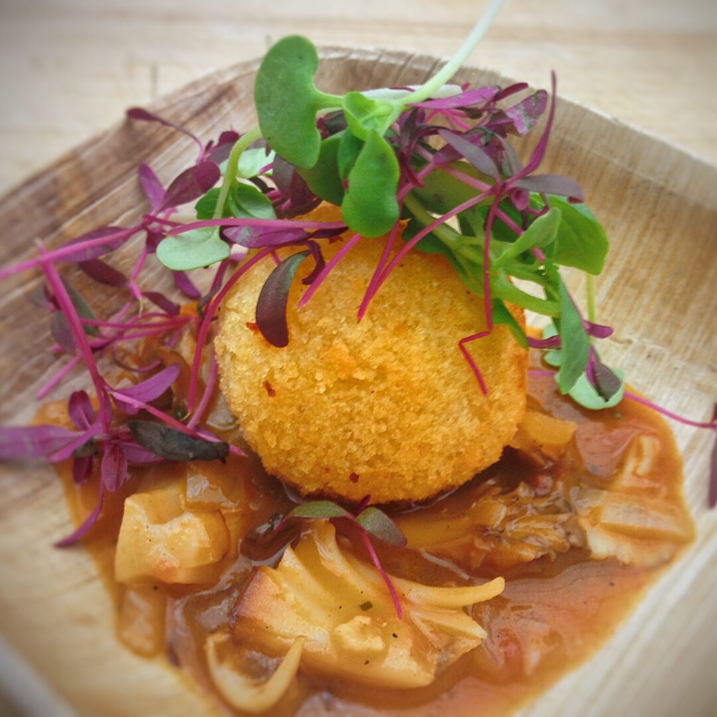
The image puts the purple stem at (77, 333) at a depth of 188 mm.
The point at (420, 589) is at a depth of 178 mm.
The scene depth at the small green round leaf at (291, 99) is 170 mm.
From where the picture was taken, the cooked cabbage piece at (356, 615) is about 174 mm away.
